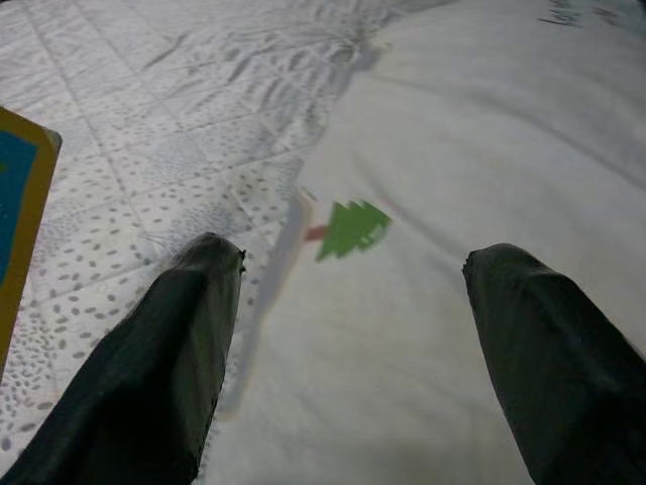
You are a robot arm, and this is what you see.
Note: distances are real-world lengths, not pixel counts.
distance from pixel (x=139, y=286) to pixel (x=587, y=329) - 35.6 centimeters
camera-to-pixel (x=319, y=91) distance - 62.4 centimeters
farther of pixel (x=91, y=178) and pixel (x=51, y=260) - Pixel (x=91, y=178)
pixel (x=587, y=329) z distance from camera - 6.4 centimeters
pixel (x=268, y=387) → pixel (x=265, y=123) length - 42.6 centimeters
